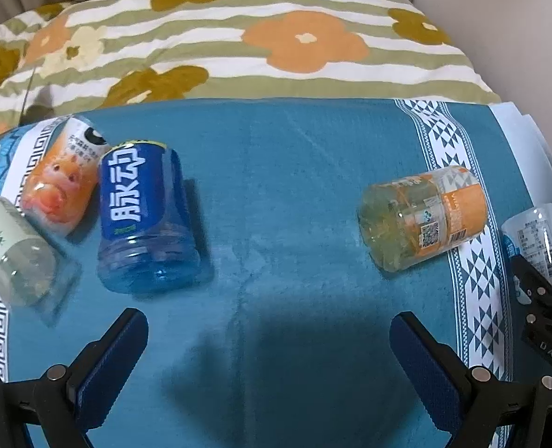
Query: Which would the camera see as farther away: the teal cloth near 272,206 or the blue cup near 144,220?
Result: teal cloth
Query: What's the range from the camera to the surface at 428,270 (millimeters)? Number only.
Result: 199
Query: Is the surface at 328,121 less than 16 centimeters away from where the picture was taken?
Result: no
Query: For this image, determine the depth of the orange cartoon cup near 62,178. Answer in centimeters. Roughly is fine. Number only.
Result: 16
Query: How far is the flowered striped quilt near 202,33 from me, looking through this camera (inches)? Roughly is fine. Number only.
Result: 22
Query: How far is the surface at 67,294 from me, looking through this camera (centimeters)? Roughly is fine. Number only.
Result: 18
